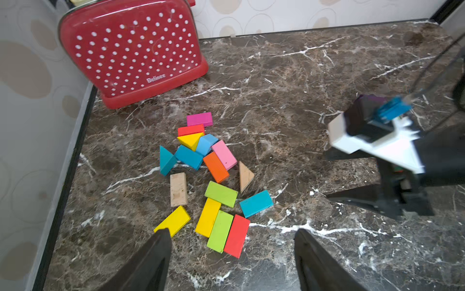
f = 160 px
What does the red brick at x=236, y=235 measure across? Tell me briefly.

The width across the red brick at x=236, y=235 works out to 3.0 cm.

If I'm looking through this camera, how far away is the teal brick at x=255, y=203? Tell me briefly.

From the lens, the teal brick at x=255, y=203 is about 30.9 cm away.

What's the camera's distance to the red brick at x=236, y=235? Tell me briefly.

The camera sees the red brick at x=236, y=235 at a depth of 28.7 cm.

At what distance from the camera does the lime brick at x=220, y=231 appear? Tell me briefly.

Along the camera's viewing axis, the lime brick at x=220, y=231 is 29.1 cm out.

